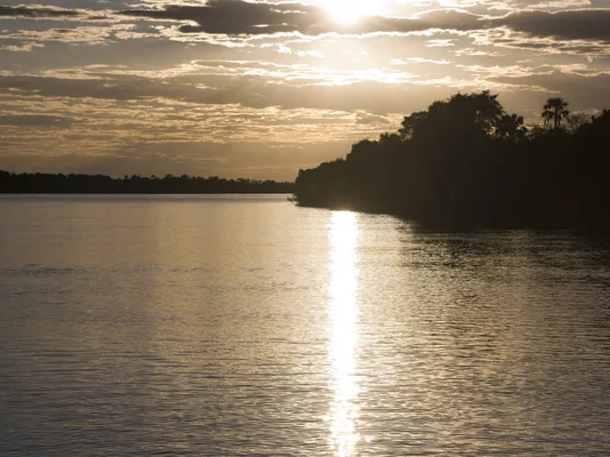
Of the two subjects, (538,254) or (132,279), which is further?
(538,254)

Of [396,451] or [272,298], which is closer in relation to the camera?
[396,451]

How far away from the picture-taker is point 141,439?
17.3 m

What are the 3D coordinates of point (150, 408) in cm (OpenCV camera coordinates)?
(-328, 383, 1965)

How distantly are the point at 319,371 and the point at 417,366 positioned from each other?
105 inches

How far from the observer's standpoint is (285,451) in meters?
16.5

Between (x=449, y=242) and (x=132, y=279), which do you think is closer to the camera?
(x=132, y=279)

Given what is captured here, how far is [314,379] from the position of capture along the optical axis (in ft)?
74.2

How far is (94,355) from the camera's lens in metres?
25.8

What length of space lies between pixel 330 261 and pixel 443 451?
46.7 metres

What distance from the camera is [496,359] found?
1004 inches

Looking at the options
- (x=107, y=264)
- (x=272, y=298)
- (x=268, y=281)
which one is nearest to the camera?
(x=272, y=298)

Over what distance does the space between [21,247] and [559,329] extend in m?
54.8

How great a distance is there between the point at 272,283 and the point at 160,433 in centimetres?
2972

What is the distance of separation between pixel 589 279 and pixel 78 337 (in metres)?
28.9

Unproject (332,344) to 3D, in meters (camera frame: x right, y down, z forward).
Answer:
(0.83, 3.52, 28.02)

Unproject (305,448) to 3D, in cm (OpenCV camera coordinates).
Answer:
(0, 398, 1670)

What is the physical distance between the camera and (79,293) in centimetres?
4252

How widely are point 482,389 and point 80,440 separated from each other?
946 cm

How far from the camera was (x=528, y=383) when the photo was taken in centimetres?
2232

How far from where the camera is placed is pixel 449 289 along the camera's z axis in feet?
144

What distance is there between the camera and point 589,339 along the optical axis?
28.6 meters

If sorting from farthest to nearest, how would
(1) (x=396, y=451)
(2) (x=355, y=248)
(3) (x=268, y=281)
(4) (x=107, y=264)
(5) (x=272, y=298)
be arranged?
(2) (x=355, y=248)
(4) (x=107, y=264)
(3) (x=268, y=281)
(5) (x=272, y=298)
(1) (x=396, y=451)
